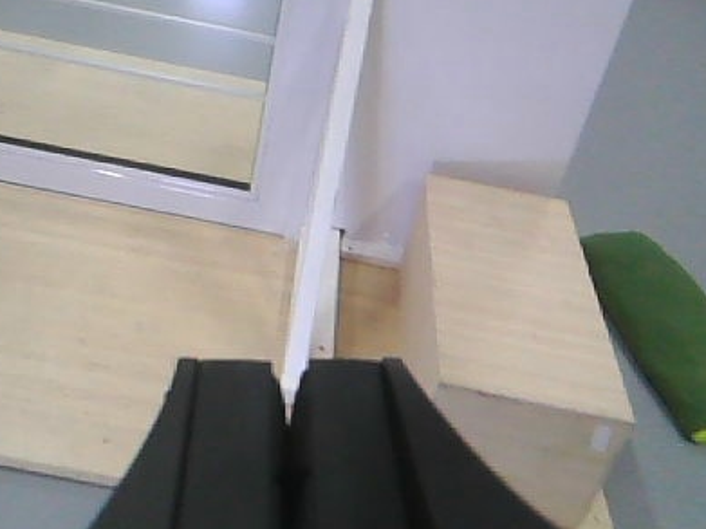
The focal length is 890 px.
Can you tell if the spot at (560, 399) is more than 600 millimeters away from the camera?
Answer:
yes
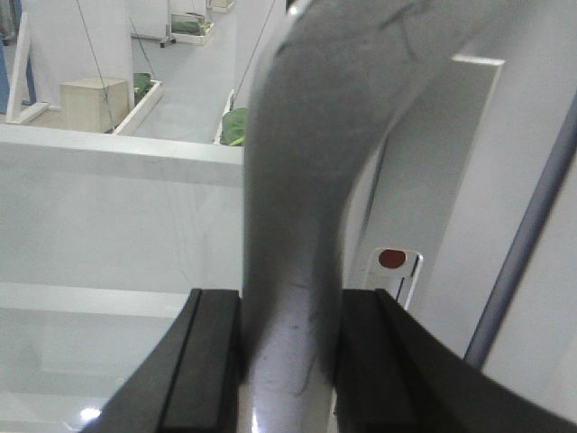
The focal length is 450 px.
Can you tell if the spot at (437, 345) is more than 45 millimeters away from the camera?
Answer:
yes
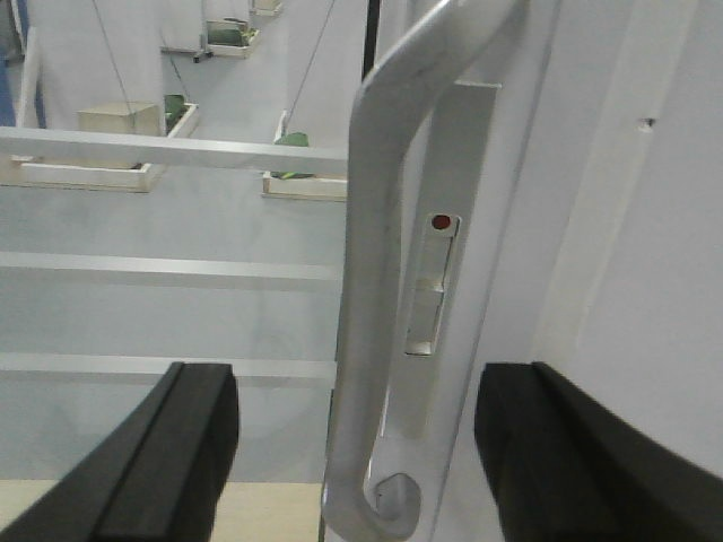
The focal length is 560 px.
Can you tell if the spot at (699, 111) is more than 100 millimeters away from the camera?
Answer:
yes
